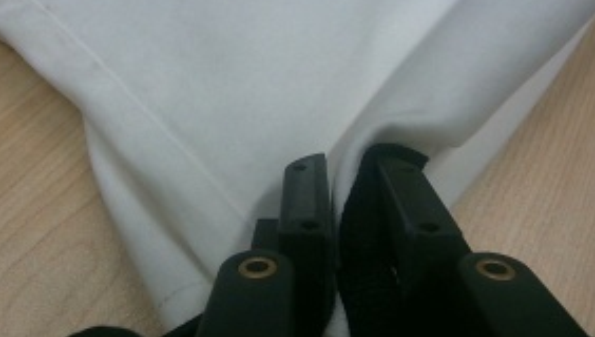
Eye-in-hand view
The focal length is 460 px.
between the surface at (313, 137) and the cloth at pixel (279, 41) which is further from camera The cloth at pixel (279, 41) is farther.
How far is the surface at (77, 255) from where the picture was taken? 0.111 m or so.
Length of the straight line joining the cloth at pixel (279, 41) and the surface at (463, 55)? It's about 0.054 m.
